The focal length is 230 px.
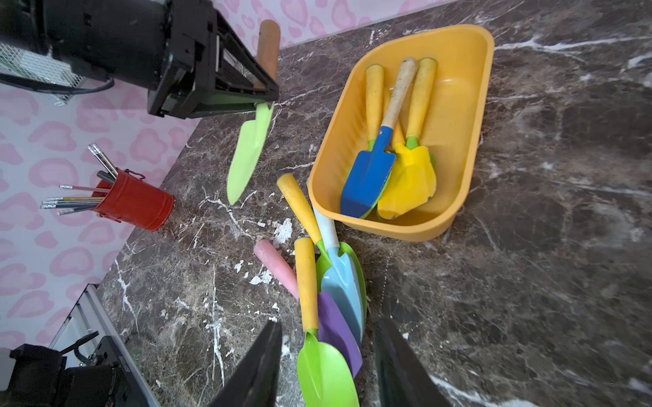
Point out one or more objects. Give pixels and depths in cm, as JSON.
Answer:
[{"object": "marble-patterned table", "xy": [529, 282], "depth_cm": 19.6}]

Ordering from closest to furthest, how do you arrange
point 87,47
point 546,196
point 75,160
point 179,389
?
point 87,47
point 546,196
point 179,389
point 75,160

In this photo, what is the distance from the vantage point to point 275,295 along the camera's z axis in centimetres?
30.8

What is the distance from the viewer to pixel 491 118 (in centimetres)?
26.9

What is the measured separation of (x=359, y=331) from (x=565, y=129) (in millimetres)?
278

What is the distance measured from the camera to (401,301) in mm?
235

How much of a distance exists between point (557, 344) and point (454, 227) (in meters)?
0.109

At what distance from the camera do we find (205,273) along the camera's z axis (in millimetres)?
388

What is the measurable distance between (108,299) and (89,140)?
1.127ft

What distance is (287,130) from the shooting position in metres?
0.448

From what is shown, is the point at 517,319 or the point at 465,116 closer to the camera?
the point at 517,319

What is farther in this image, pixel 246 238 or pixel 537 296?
pixel 246 238

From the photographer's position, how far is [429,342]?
0.211 metres

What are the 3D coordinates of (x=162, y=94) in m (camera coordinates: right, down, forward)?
(-0.125, -0.080, 0.178)

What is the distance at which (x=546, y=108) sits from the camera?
246 millimetres

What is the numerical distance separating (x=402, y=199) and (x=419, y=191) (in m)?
0.021

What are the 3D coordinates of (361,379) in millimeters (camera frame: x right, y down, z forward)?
(37, 160, 223)

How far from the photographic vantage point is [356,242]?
0.285 metres
